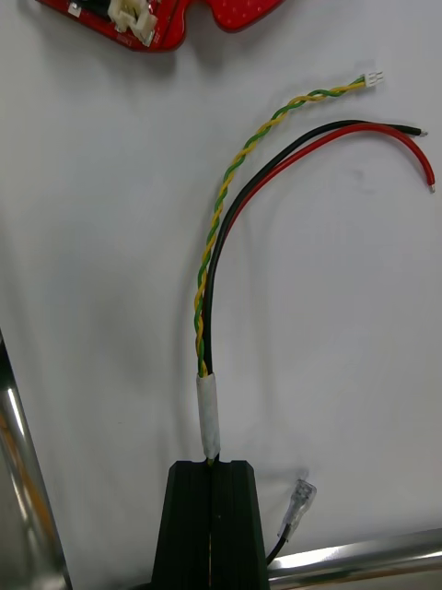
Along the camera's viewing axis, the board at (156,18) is 81 millimetres out.
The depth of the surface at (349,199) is 111 millimetres.
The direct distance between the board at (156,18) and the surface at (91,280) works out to 68 millimetres.
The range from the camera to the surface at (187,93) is 96 millimetres.
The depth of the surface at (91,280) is 109 millimetres.
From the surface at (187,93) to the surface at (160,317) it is 65 millimetres.
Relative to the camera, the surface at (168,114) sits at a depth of 97 millimetres.
